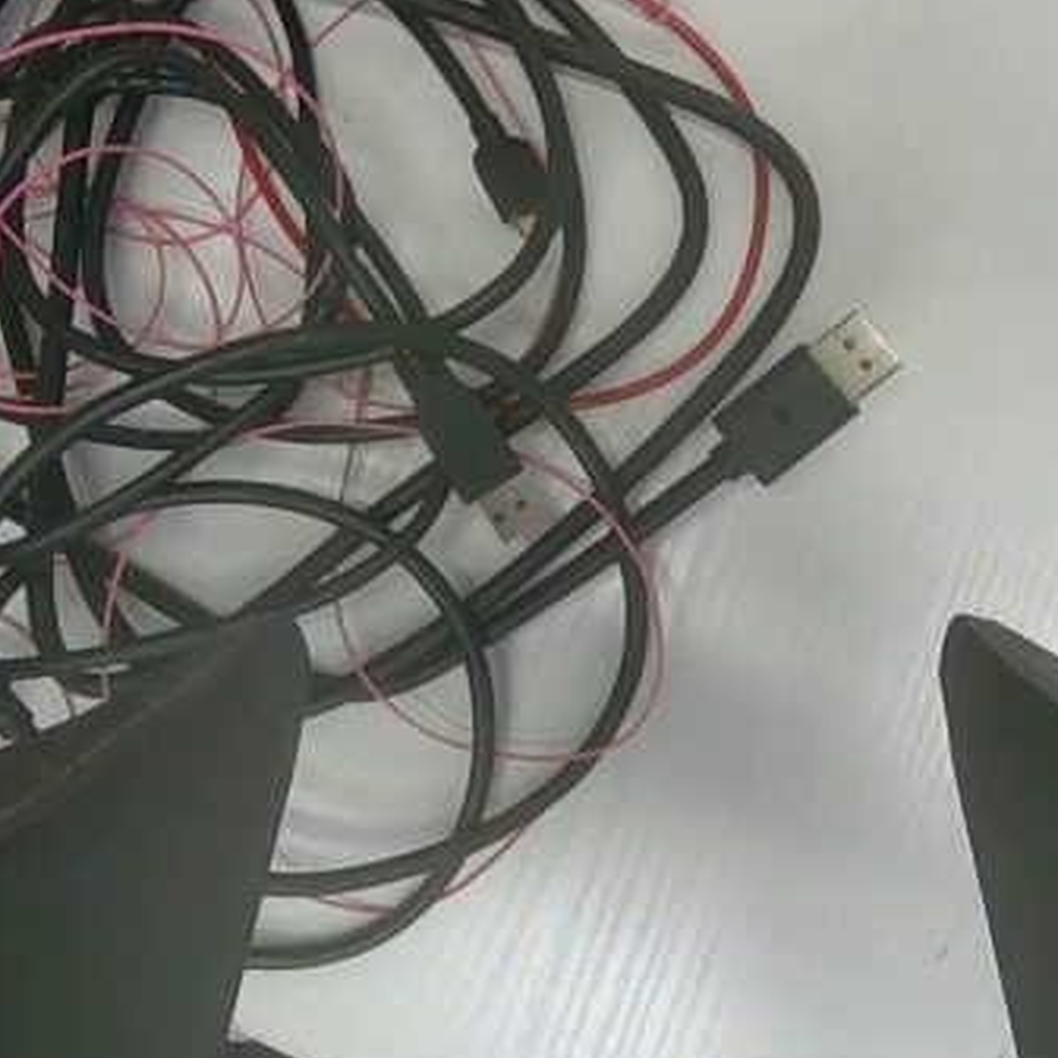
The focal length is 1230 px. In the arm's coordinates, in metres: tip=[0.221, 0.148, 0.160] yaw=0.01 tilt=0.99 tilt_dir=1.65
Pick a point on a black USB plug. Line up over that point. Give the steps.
Black USB plug: pixel (804, 398)
Going straight down, the gripper lands at: (691, 652)
Gap right in the image ≈ 0.028 m
Gap up in the image ≈ 0.055 m
Image right, in the arm's axes = (cos(yaw), sin(yaw)) = (cos(0.01), sin(0.01)) = (1.000, 0.010)
Image up, in the arm's axes = (-sin(yaw), cos(yaw)) = (-0.010, 1.000)
Move = gap right · image right + gap up · image up = 0.028 · (1.000, 0.010) + 0.055 · (-0.010, 1.000) = (0.027, 0.055) m
Goal = tip + move = (0.221, 0.148) + (0.027, 0.055) = (0.248, 0.203) m
Length of the move = √(0.027² + 0.055²) = 0.061 m
Lined up to begin with (within 0.02 m)? 0.061 ≥ 0.02, so no
